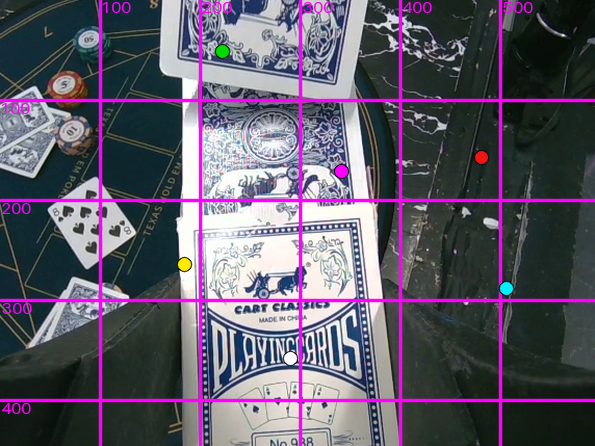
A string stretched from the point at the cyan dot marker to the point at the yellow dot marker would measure 0.378 m.
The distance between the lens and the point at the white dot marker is 0.122 m.
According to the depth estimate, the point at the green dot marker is 0.133 m from the camera.
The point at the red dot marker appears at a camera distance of 0.464 m.
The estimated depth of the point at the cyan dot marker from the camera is 0.412 m.
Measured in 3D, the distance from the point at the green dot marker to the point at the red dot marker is 0.404 m.
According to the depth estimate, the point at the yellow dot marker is 0.130 m from the camera.
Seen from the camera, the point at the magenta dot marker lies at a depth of 0.142 m.
